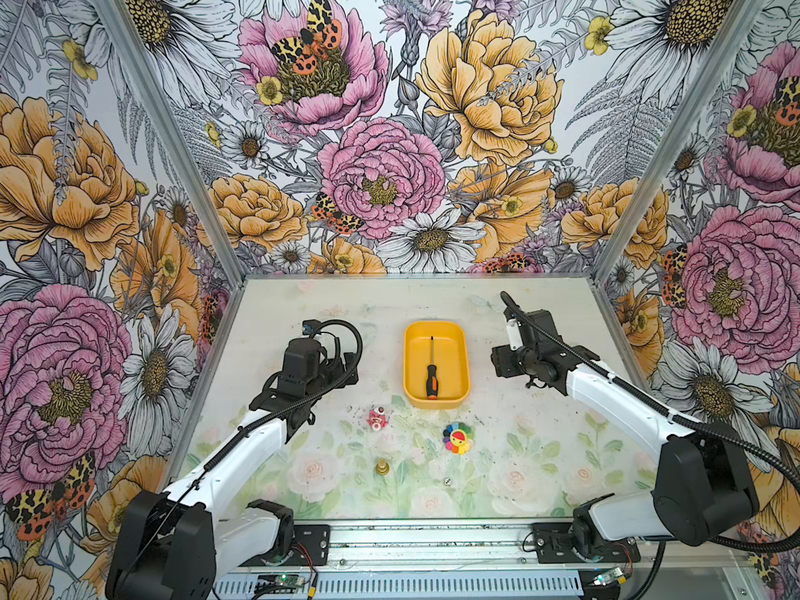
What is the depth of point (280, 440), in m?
0.58
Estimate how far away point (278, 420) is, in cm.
57.4
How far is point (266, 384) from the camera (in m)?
0.66
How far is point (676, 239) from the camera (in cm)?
93.9
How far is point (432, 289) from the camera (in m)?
1.22
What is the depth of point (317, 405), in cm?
95.2
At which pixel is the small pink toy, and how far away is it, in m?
(377, 420), 0.880 m
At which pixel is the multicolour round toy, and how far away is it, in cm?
(458, 436), 88.0 cm
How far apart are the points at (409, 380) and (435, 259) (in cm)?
43.5
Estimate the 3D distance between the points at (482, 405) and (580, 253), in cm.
62.2
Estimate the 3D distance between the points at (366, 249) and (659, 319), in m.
0.84
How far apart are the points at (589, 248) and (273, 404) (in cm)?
105.3
